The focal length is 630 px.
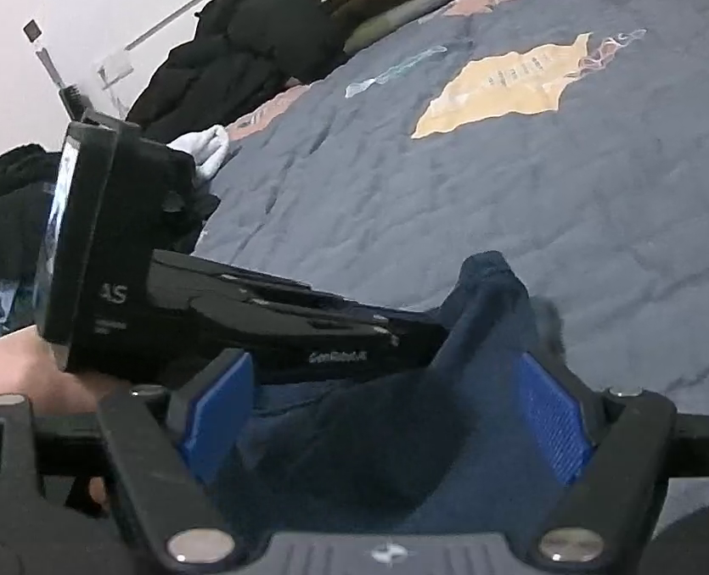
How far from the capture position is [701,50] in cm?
43.8

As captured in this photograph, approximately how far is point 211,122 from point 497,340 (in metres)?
1.146

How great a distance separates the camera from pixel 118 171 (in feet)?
0.586

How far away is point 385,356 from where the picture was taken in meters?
0.246

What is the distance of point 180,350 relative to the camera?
20.9 centimetres

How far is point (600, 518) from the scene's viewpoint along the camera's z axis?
6.2cm

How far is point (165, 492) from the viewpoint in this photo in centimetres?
7.0

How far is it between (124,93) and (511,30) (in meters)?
1.450

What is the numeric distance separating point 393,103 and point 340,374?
613 millimetres

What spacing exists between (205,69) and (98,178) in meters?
1.276

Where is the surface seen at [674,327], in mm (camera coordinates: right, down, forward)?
(141, 21, 256)

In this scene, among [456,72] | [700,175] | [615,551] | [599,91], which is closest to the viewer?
[615,551]

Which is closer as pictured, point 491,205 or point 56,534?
point 56,534

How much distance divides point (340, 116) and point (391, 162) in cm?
28.8

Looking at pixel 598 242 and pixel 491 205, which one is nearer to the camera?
pixel 598 242

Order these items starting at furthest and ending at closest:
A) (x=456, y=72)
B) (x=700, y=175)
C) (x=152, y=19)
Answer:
(x=152, y=19)
(x=456, y=72)
(x=700, y=175)

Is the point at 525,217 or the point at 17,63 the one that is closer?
the point at 525,217

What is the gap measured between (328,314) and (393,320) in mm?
28

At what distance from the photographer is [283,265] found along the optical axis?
557mm

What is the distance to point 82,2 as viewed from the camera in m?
1.717

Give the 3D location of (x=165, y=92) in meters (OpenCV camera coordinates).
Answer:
(-0.447, -0.446, 1.382)

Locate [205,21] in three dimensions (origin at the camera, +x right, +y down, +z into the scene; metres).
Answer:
(-0.381, -0.654, 1.450)

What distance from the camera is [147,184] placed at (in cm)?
18.5
